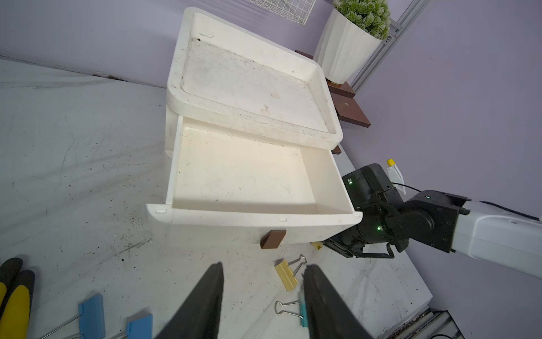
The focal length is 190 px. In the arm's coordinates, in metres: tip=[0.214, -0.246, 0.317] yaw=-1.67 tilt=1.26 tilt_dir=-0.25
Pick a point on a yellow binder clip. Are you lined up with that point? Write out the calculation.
Yellow binder clip: pixel (283, 269)
Spot straight below the gripper: (186, 331)
Error right in the picture ~ 0.168 m
Error up in the picture ~ 0.102 m
Picture right, in the arm's axes = (cos(yaw), sin(yaw)) = (cos(-1.67), sin(-1.67)) = (-0.099, -0.995)
Picture up, in the arm's axes = (-sin(yaw), cos(yaw)) = (0.995, -0.099)
Move = error right * picture right + error up * picture up = 0.168 * (-0.099, -0.995) + 0.102 * (0.995, -0.099) = (0.085, -0.177) m
Goal = tip + move = (0.214, -0.246) + (0.085, -0.177) = (0.299, -0.423) m
Distance to move = sqrt(0.085**2 + (-0.177)**2) = 0.196 m
Lined up (within 0.02 m)? 0.196 >= 0.02, so no
